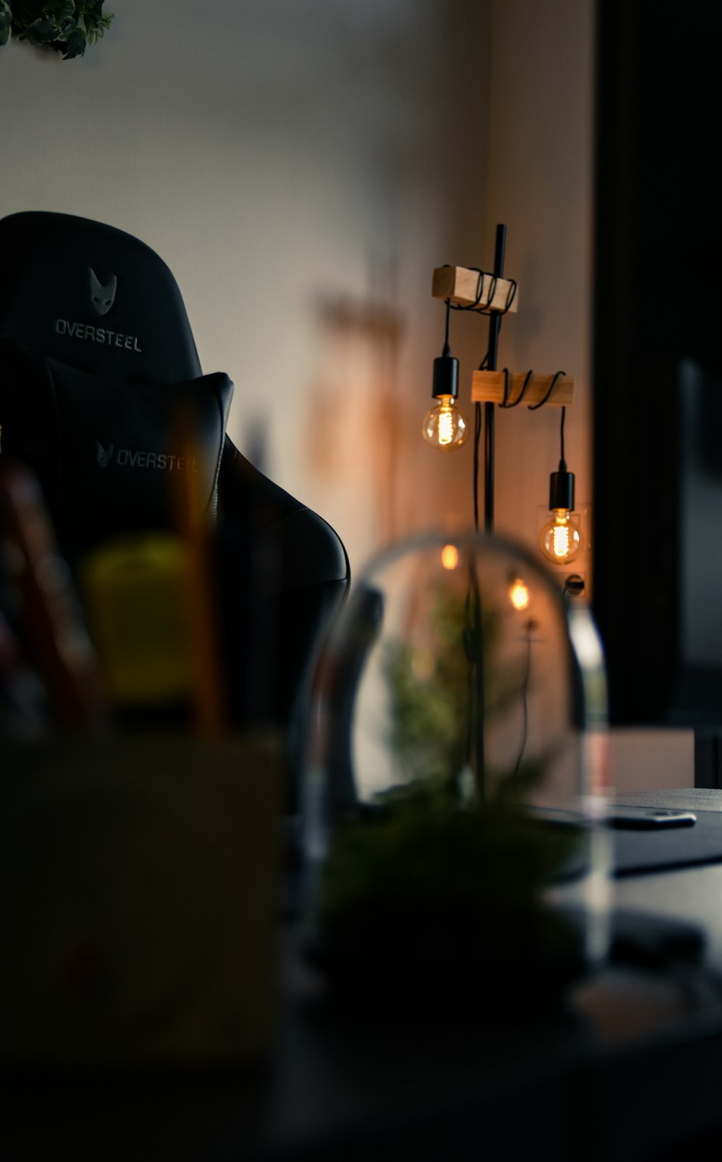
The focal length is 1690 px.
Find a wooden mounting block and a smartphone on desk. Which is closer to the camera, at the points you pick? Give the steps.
Wooden mounting block: at (515, 386), depth ≈ 290.2 cm
Smartphone on desk: at (649, 818), depth ≈ 164.1 cm
Comparison: 164.1 < 290.2
Closer to the camera: smartphone on desk
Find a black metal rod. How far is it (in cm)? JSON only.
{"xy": [489, 406], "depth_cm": 300.2}
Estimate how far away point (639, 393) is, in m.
1.344
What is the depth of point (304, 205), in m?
2.998
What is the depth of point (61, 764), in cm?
123.0
